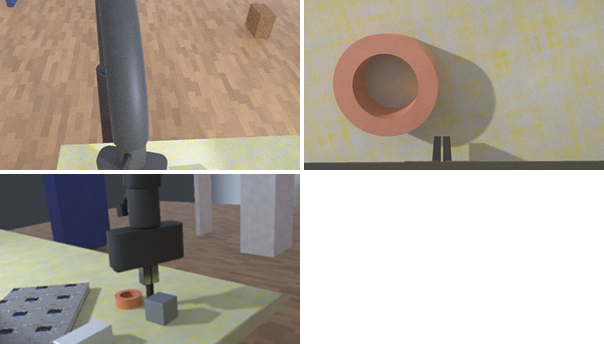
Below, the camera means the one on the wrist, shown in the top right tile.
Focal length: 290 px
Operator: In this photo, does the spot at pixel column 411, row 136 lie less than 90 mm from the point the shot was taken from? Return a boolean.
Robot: False
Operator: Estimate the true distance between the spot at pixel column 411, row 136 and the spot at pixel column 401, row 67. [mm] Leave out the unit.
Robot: 40
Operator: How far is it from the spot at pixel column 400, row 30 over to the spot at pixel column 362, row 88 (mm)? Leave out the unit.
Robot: 37
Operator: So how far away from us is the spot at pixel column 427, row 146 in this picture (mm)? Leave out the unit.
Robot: 164
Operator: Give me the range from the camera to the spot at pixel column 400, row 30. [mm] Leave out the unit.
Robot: 151
